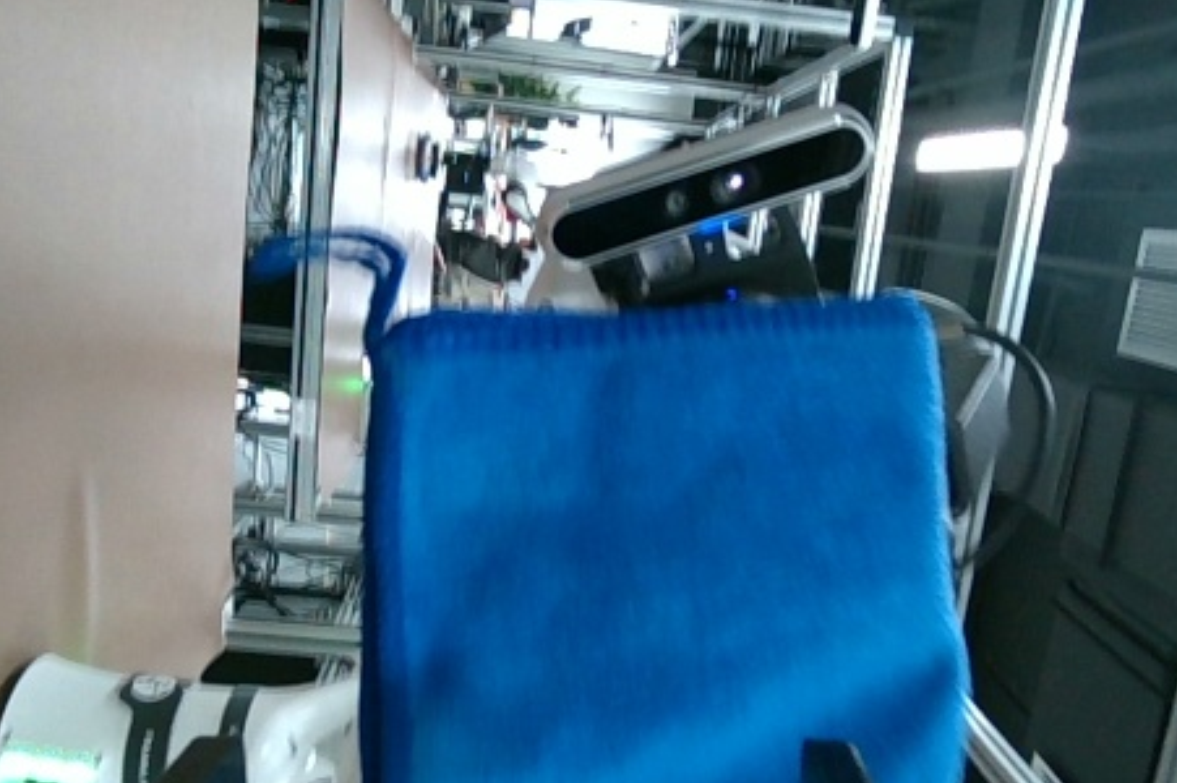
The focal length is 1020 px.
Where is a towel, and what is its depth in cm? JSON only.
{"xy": [658, 648], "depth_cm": 19.3}
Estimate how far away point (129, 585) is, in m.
1.162
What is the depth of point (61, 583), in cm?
97.5
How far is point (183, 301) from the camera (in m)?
1.258
